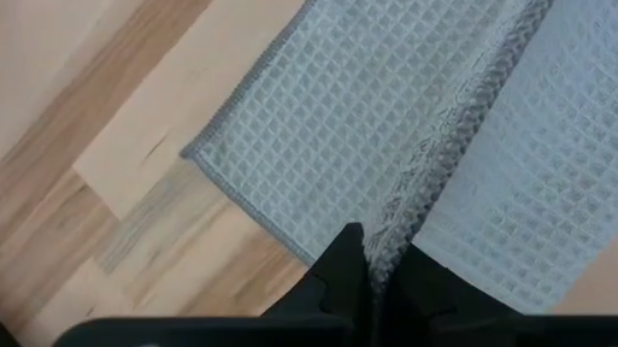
The surface at (72, 150) or the surface at (340, 293), which one's closer?
[a] the surface at (340, 293)
[b] the surface at (72, 150)
Answer: a
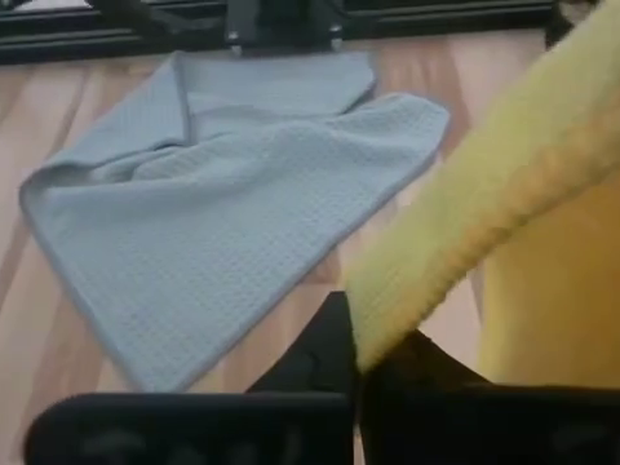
The surface at (158, 350) or the surface at (364, 367), which one's closer?
[a] the surface at (158, 350)
[b] the surface at (364, 367)
Answer: b
